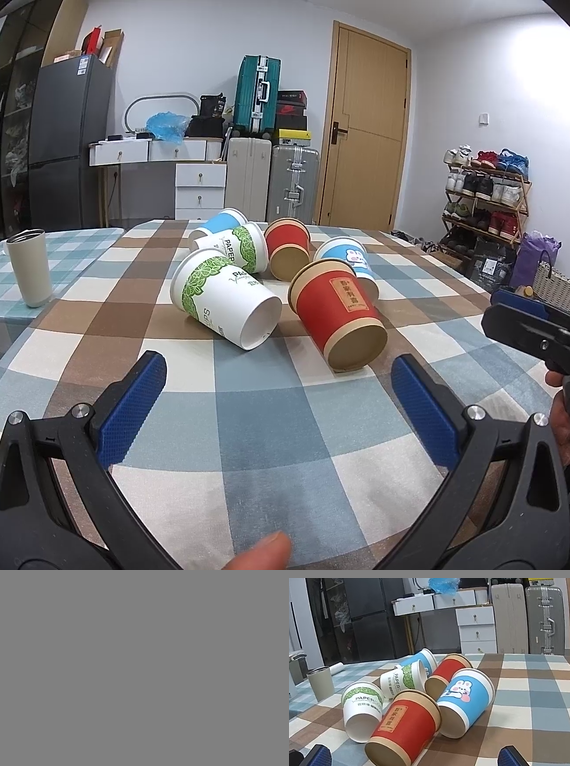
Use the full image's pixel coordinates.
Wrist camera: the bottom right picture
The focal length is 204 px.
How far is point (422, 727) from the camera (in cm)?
23.6
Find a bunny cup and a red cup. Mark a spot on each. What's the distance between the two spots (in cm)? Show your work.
Bunny cup: pixel (466, 703), depth ≈ 26.2 cm
Red cup: pixel (404, 733), depth ≈ 21.9 cm
Gap across the image ≈ 8.6 cm
Depth gap = 26.2 - 21.9 = 4.3 cm
Total distance = sqrt(gap across the image^2 + depth gap^2) = sqrt(8.6^2 + 4.3^2) = 9.6 cm
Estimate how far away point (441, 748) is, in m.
0.26
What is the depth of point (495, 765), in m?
0.21
